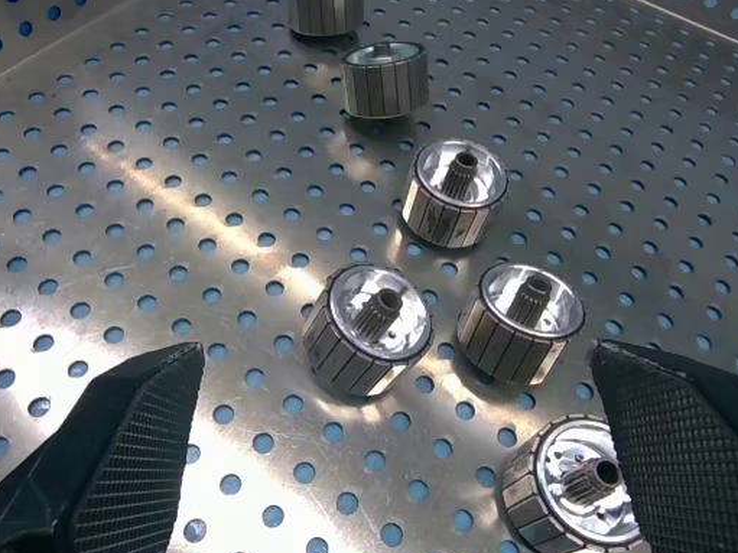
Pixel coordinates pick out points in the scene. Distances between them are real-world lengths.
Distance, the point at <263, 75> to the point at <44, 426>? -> about 19.3 centimetres
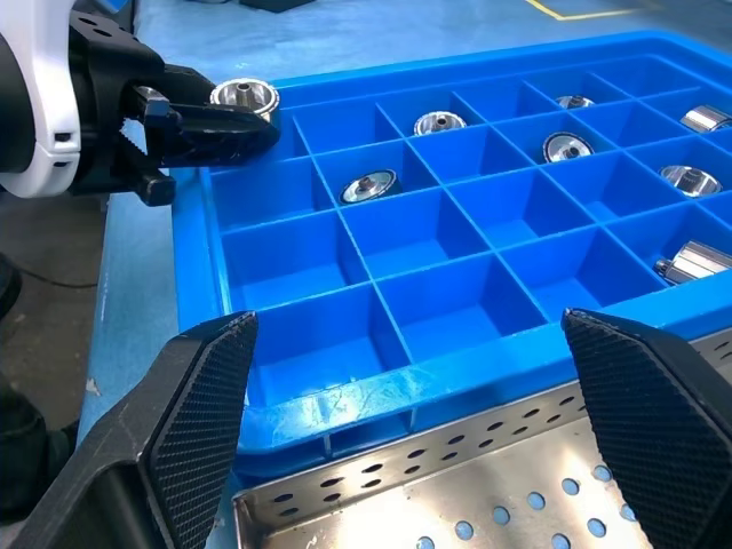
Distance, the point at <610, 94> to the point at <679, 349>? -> about 30.4 centimetres
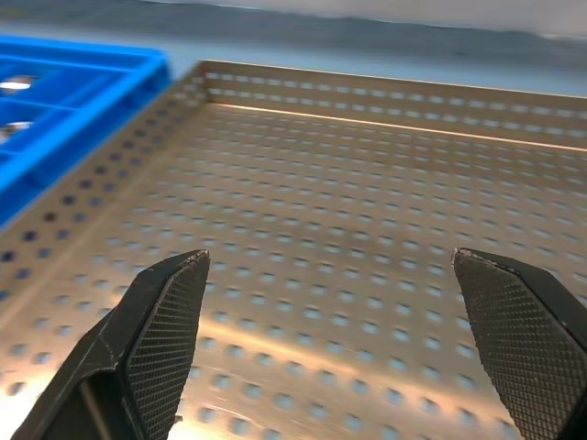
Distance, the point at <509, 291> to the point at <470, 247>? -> about 18.7 centimetres
